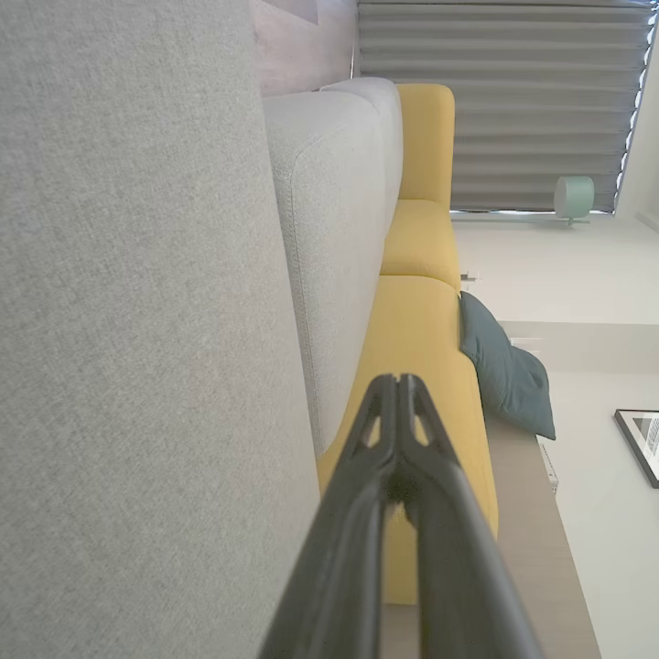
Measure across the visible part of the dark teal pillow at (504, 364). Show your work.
Physical size ≈ 45.9 cm
Edge pixels: (481, 303), (531, 432)
Size in pixels = √((531 − 481)² + (432 − 303)²) = 138 px
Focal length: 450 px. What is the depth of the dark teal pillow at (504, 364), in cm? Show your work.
Distance = focal length × physical size / size in pixels = 450 × 45.9 / 138 = 149.7 cm
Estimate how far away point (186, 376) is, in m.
0.230
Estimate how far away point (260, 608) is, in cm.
33.6
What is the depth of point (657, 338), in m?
2.090
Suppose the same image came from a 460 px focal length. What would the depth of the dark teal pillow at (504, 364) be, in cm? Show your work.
Distance = focal length × physical size / size in pixels = 460 × 45.9 / 138 = 153.0 cm
